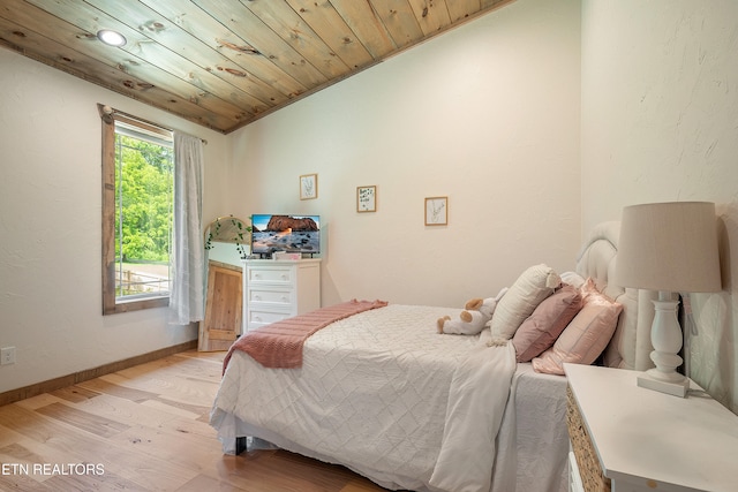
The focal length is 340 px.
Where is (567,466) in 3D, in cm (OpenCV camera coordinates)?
(70, 77, 120)

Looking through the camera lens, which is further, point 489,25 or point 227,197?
point 227,197

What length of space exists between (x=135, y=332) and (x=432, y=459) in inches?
119

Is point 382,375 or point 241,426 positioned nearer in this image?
point 382,375

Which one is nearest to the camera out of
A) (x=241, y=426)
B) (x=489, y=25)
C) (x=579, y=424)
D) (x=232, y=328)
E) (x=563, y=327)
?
(x=579, y=424)

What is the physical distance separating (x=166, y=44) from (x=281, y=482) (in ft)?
9.92

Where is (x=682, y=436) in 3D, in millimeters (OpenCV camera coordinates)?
(660, 401, 723)

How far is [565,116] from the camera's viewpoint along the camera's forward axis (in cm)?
267

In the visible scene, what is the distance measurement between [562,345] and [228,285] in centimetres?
336

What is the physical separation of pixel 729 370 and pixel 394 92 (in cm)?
309

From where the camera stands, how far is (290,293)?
3225 mm

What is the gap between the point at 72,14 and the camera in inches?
86.1

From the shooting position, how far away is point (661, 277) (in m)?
0.85

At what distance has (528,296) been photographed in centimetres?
160

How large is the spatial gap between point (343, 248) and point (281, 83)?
175 cm

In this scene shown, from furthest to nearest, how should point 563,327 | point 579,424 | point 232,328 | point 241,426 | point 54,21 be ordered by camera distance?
1. point 232,328
2. point 54,21
3. point 241,426
4. point 563,327
5. point 579,424

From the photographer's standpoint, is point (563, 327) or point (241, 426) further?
point (241, 426)

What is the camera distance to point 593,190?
2223mm

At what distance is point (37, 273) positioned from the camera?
254cm

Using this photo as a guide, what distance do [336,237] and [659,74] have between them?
2767 millimetres

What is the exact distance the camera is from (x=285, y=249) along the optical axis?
345 centimetres

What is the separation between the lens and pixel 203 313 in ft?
11.9

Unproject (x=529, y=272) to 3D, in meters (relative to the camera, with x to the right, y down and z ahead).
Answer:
(0.80, 0.13, 1.70)
